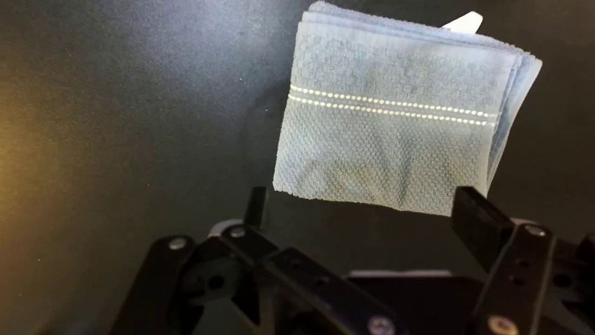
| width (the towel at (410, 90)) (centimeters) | 22.2 |
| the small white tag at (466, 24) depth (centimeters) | 30.8 |
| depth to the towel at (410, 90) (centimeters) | 32.6 |
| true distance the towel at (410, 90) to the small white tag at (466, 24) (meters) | 0.073 |
